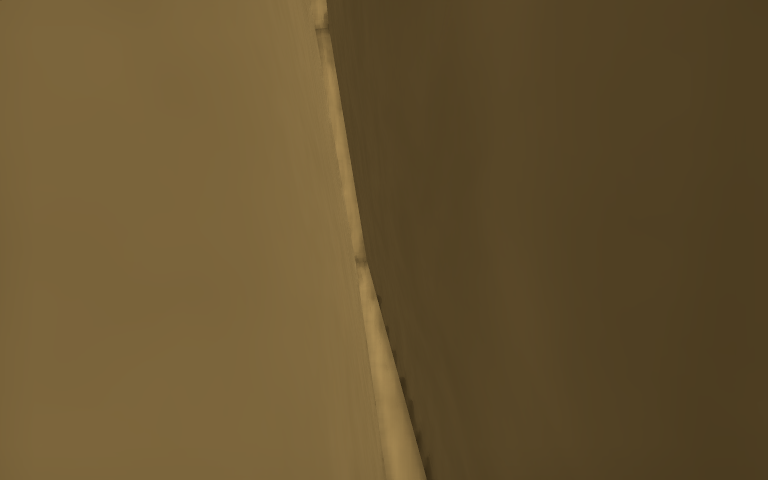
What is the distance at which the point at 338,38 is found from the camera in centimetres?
185.3

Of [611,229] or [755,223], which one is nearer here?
[755,223]

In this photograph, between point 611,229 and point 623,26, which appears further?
point 611,229

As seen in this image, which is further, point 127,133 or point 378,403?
point 378,403

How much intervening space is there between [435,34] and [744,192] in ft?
0.963

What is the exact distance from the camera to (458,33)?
9.76 inches

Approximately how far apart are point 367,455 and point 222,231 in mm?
452

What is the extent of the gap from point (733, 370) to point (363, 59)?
97.9cm

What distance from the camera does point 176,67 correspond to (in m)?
0.065

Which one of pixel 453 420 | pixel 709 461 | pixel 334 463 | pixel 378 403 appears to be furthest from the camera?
pixel 378 403

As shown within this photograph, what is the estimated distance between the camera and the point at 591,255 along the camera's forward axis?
0.484 ft

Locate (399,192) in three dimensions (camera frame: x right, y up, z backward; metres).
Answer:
(0.035, 0.107, -0.648)

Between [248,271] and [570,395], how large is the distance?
0.673ft

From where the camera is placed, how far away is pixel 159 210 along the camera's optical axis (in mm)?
51

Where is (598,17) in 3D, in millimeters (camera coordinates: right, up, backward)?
(91, 94, -122)

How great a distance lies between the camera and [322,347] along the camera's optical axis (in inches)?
7.53

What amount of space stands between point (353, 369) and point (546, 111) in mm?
390

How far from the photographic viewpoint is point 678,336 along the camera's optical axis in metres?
0.112

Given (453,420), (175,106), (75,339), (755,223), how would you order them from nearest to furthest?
(75,339) < (175,106) < (755,223) < (453,420)

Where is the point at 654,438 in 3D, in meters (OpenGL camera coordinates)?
(0.122, -0.089, -0.130)

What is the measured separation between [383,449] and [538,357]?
1.309m

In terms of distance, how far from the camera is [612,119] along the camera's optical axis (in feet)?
0.407

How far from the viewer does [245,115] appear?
110mm
